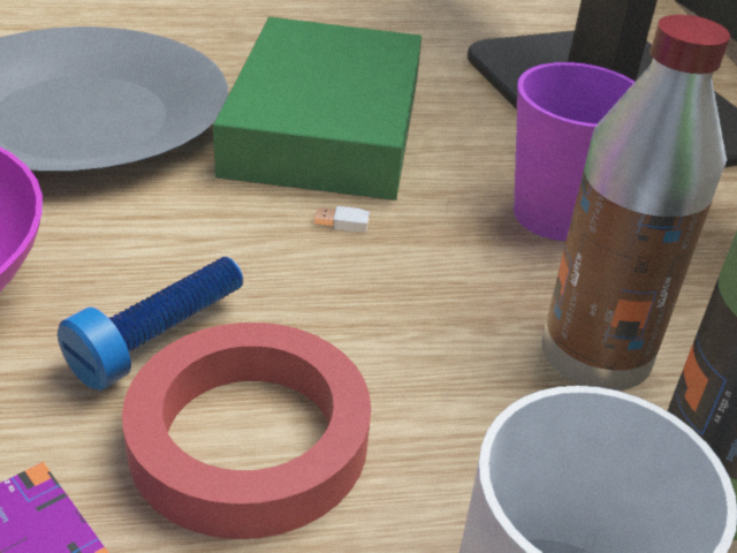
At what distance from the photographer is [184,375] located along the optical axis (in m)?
0.438

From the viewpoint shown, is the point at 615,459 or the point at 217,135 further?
the point at 217,135

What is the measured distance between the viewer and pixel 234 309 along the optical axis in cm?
50.6

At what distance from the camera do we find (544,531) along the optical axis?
393 millimetres

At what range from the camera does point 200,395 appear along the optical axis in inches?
17.92

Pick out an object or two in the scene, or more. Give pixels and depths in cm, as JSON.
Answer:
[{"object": "cup", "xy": [557, 139], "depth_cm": 52.5}, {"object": "USB stick", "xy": [343, 218], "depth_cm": 56.5}, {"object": "plate", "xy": [75, 96], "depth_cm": 66.7}, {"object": "bottle", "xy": [639, 212], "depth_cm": 40.7}]

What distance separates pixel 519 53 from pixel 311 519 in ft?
1.598

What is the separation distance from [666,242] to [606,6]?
30.9 cm

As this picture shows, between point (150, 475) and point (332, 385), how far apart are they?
92 mm

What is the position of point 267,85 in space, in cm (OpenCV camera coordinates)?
(-6.7, -12.7, 62.3)

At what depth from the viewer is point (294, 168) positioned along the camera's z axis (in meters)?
0.592

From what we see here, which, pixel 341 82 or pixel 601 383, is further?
pixel 341 82

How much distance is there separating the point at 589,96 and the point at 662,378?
19.3cm

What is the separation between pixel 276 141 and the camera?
0.581m

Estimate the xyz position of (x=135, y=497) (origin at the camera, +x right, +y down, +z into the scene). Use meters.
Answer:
(-0.101, 0.096, 0.406)

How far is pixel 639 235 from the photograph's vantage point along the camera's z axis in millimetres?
414

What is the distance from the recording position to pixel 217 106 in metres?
0.633
